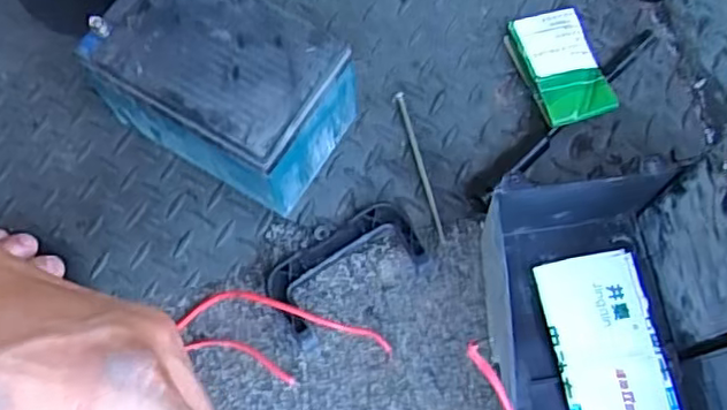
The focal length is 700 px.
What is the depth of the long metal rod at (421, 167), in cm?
52.8
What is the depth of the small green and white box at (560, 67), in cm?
53.3
